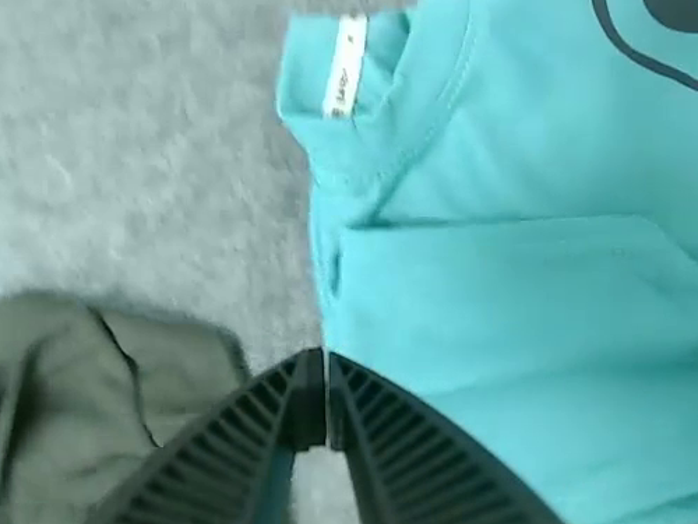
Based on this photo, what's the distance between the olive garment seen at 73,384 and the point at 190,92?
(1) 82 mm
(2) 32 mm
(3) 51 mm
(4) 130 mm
(4)
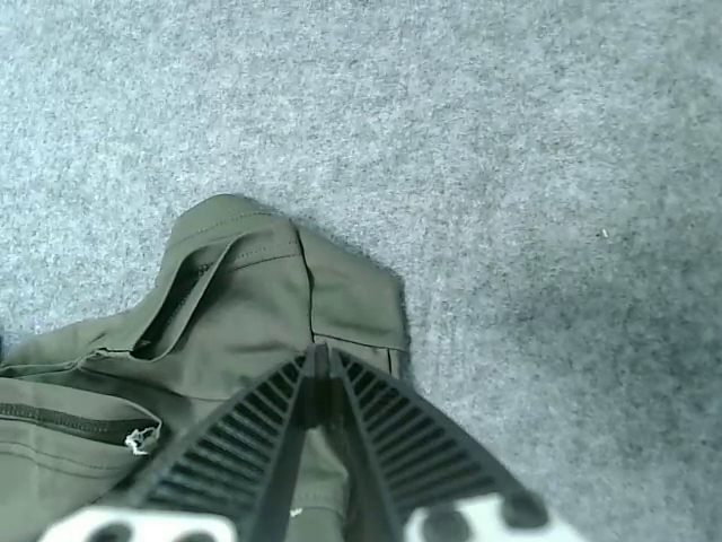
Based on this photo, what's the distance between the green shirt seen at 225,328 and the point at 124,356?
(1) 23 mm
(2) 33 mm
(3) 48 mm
(3)
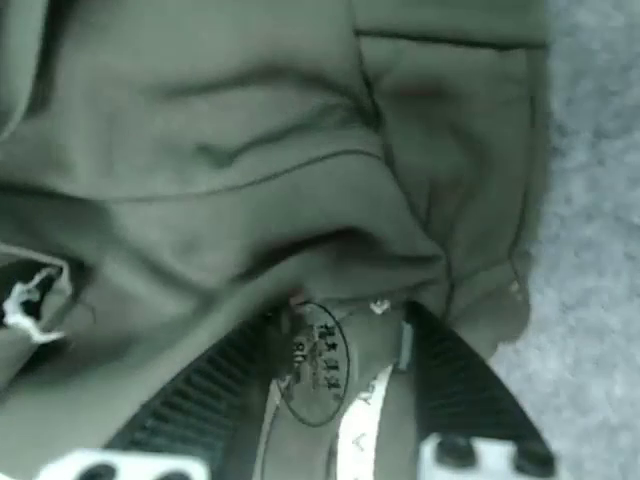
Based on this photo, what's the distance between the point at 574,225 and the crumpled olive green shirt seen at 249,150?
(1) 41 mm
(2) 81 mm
(2)
